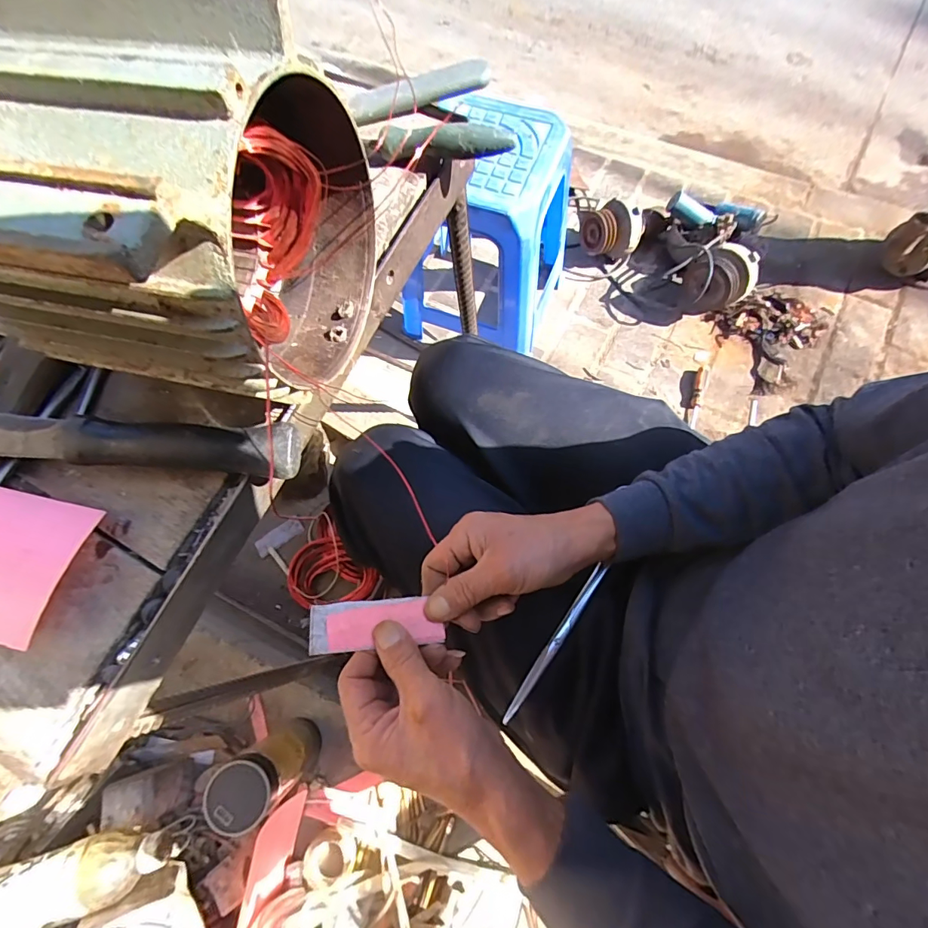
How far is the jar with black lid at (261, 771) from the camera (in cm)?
53.0
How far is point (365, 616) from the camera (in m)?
0.33
